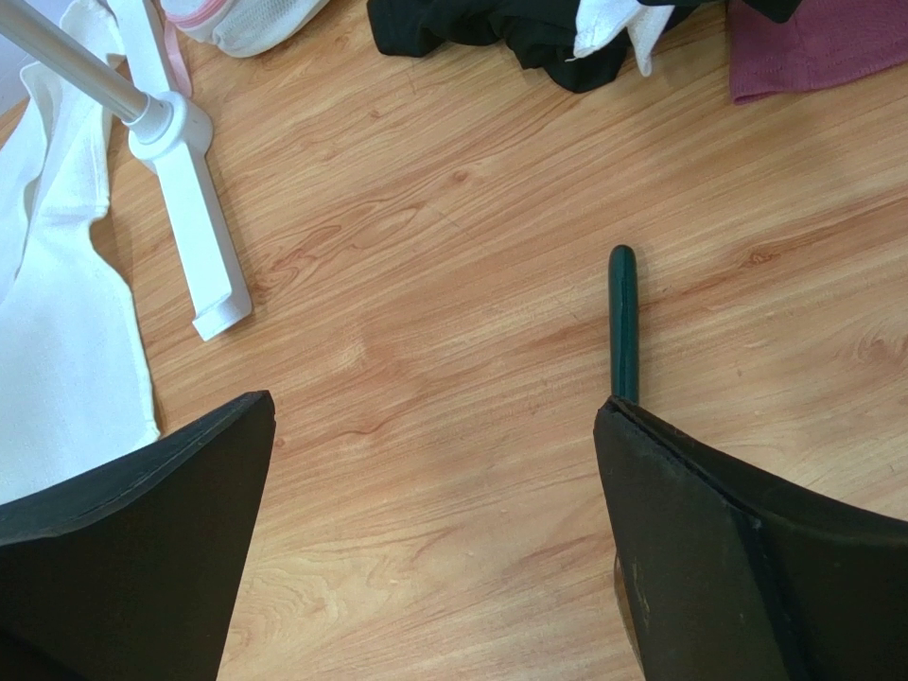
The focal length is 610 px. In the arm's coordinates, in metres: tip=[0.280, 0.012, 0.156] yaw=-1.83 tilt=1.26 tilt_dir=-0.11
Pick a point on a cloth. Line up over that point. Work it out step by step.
Cloth: at (846, 39)
Spot straight below the gripper: (573, 474)
Error right in the image: about 0.138 m
Error up in the image: about 0.173 m
Image right, in the arm's axes = (cos(yaw), sin(yaw)) = (cos(-1.83), sin(-1.83)) = (-0.256, -0.967)
Image up, in the arm's axes = (-sin(yaw), cos(yaw)) = (0.967, -0.256)
Move = error right * image right + error up * image up = 0.138 * (-0.256, -0.967) + 0.173 * (0.967, -0.256) = (0.132, -0.178) m
New position = tip + move = (0.280, 0.012) + (0.132, -0.178) = (0.412, -0.166) m
Distance to move = sqrt(0.132^2 + (-0.178)^2) = 0.222 m
Lined up already (within 0.02 m)? 0.222 >= 0.02, so no
